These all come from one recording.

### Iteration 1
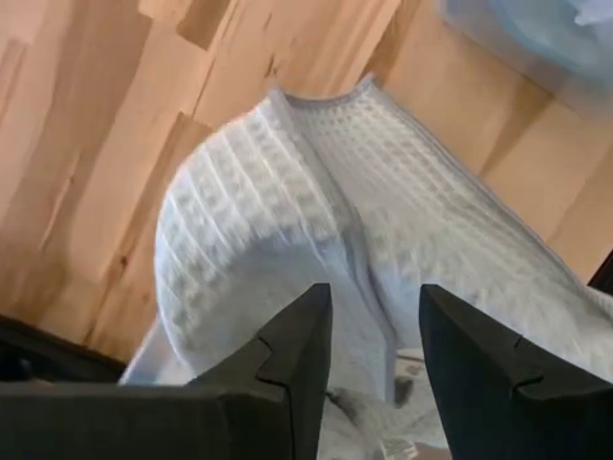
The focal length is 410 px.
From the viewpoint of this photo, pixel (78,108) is 26.7 centimeters away.

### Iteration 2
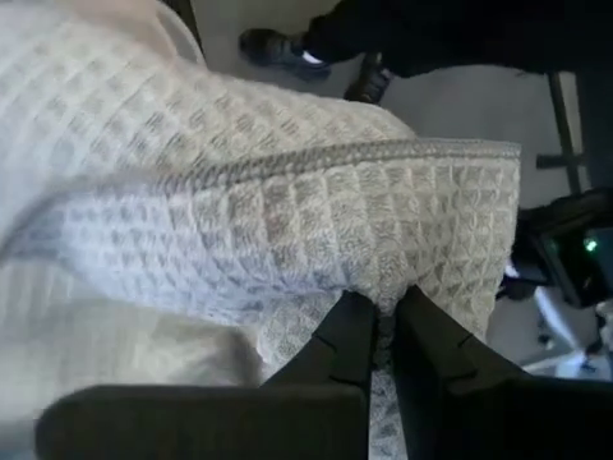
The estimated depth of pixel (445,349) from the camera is 6.6 centimeters.
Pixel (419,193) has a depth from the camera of 9.3 centimeters.
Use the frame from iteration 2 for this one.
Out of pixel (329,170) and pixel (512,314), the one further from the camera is pixel (512,314).
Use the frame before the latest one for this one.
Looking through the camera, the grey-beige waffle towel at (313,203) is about 13.2 centimeters away.
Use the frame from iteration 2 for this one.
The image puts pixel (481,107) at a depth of 125.6 centimeters.
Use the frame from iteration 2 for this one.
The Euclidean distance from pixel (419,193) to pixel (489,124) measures 134.3 centimeters.
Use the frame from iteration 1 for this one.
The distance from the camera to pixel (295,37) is 25.6 centimeters.
